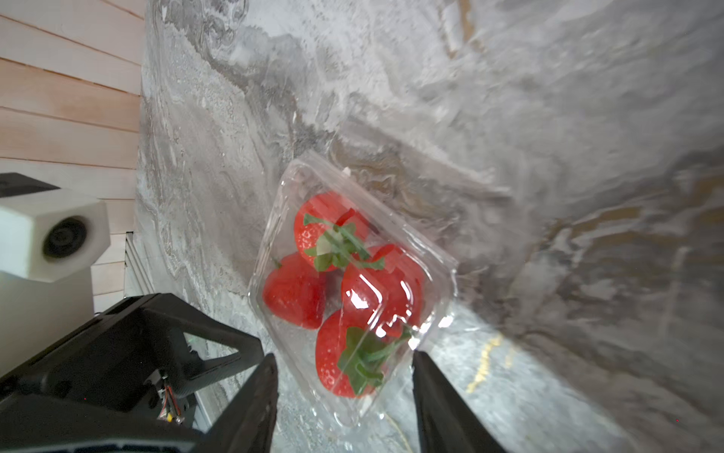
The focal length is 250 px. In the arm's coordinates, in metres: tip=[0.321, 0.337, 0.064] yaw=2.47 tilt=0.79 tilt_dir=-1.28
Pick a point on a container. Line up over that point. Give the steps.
Container: at (393, 291)
Where the gripper would land: (410, 322)
Gap right in the image ≈ 0.007 m, after correcting for the viewing angle (in raw pixels, the point is left of the landing spot)
Gap up in the image ≈ 0.023 m
Image right, in the arm's axes = (cos(yaw), sin(yaw)) = (cos(2.47), sin(2.47)) = (-0.783, 0.622)
Image up, in the arm's axes = (-sin(yaw), cos(yaw)) = (-0.622, -0.783)
Move = gap right × image right + gap up × image up = 0.007 × (-0.783, 0.622) + 0.023 × (-0.622, -0.783) = (-0.020, -0.014) m
Target = tip + move = (0.321, 0.337) + (-0.020, -0.014) = (0.301, 0.323) m
Distance to move = √((-0.020)² + (-0.014)²) = 0.024 m
Already lined up (within 0.02 m)? 0.024 ≥ 0.02, so no
